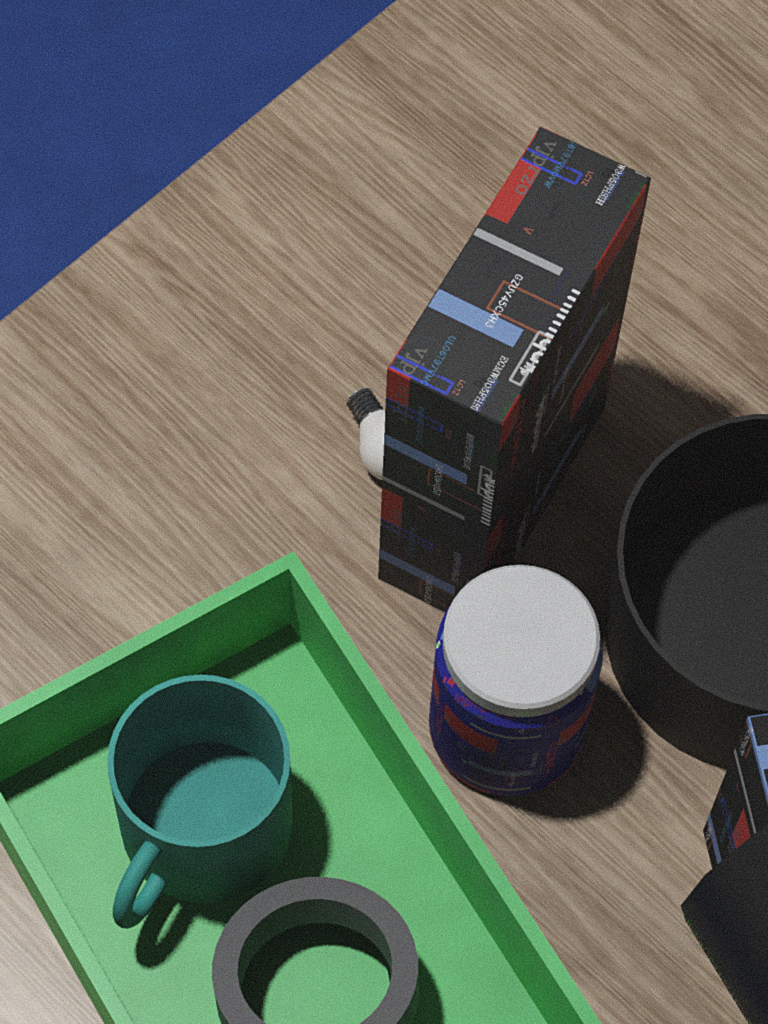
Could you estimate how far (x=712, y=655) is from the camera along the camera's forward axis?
1.425 m

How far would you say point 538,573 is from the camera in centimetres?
131.2

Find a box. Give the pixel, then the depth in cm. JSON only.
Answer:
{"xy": [506, 369], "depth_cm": 123.2}

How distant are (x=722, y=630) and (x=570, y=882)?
6.57 inches

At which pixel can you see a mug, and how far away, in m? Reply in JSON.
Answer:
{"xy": [198, 790], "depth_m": 1.382}

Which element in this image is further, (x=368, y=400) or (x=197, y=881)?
(x=368, y=400)

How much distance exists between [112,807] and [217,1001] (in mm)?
147

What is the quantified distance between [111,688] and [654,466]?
30.6 cm

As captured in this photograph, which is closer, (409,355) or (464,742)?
(409,355)

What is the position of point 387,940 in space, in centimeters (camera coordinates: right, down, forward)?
(0.2, 21.1, 129.4)

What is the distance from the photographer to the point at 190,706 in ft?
4.416

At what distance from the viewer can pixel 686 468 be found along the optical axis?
4.628 feet

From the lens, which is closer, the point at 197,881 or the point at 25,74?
the point at 197,881

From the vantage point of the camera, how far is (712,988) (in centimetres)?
134.8

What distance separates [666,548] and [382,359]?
0.649ft

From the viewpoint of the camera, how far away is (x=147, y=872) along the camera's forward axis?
1.288 m

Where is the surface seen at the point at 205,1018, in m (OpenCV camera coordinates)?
(-0.091, 0.257, 1.333)

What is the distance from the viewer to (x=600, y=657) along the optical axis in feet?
4.308

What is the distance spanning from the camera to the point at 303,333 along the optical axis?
1.512 m
